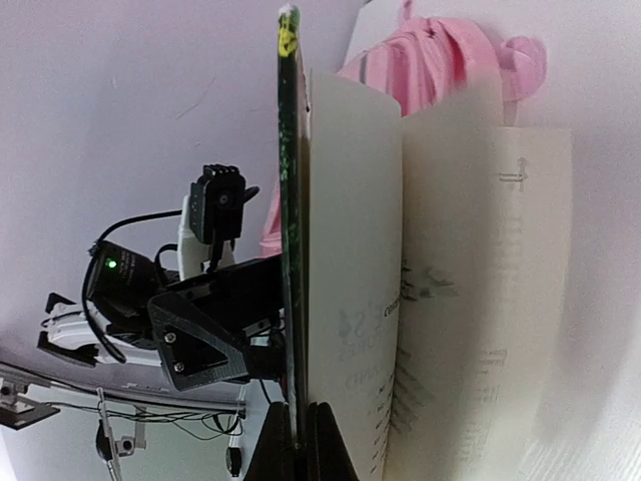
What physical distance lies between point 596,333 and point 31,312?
0.920 meters

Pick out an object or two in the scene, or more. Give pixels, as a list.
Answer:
- pages (351,252)

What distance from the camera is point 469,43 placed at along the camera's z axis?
25.4 cm

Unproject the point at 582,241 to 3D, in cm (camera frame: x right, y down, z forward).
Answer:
(18.9, 0.0, 19.2)

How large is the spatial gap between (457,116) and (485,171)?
5.0 cm

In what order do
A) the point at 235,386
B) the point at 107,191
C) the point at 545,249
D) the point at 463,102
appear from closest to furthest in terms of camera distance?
the point at 545,249, the point at 463,102, the point at 107,191, the point at 235,386

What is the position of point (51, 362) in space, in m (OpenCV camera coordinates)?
(-0.617, 0.286, 0.618)

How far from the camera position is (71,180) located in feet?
1.872

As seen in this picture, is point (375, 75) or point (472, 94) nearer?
point (472, 94)

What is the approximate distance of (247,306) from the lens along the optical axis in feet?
0.868

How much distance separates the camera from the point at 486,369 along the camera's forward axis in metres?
0.239

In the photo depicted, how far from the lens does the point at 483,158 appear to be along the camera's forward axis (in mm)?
251

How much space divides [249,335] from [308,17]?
0.695 metres

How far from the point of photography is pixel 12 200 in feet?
1.731

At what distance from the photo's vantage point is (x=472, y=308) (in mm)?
250

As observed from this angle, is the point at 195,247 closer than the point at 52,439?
Yes

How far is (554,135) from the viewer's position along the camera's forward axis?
0.733 feet

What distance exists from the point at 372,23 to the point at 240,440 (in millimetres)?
1026
